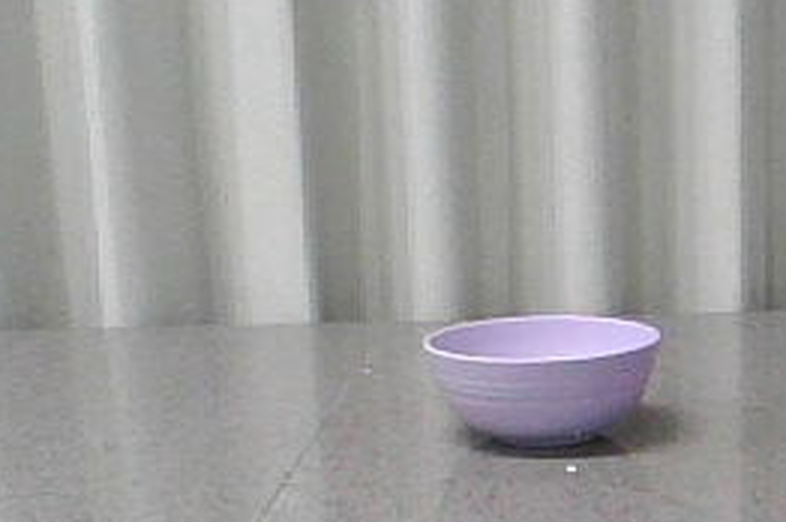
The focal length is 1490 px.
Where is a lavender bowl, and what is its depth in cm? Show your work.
Position in the image: (529, 379)
Opposite edges: (436, 381), (646, 381)
Apparent size = 646 - 436 = 210 px
Physical size ≈ 11.3 cm
Depth = focal length * physical size / apparent size = 1490 * 11.3 / 210 = 80.2 cm
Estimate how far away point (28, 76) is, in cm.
122.5
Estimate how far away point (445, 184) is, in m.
1.218
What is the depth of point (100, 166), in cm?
120.4
